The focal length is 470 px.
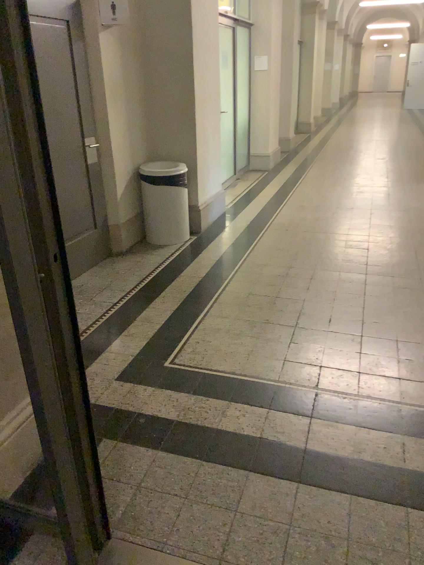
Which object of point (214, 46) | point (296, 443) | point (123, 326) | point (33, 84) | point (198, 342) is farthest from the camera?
point (214, 46)

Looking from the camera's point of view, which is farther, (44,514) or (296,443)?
(296,443)

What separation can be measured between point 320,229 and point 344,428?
2975 millimetres

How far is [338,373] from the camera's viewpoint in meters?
2.52

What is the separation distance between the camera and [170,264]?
4.05 m

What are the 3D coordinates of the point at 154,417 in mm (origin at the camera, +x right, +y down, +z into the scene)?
(-269, 671, 2230)

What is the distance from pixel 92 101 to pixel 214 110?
1542 millimetres

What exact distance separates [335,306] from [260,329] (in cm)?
61

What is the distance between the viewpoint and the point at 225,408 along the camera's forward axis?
2.28 m

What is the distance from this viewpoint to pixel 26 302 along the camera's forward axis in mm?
1082

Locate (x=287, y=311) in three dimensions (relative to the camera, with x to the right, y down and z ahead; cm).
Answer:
(52, 24, 319)

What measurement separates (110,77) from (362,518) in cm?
360

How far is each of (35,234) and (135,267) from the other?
294 centimetres

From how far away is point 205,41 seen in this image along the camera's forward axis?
4.34 meters

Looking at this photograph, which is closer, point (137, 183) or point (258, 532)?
point (258, 532)

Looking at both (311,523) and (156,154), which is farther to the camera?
(156,154)

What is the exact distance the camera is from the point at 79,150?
3771mm

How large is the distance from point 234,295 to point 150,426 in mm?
1455

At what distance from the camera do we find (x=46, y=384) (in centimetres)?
117

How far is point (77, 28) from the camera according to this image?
3486 millimetres

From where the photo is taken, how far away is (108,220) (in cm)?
413

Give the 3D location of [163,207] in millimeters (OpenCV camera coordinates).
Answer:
(-448, -647, 4395)

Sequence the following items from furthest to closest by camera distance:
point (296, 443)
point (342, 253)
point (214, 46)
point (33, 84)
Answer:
point (214, 46) → point (342, 253) → point (296, 443) → point (33, 84)
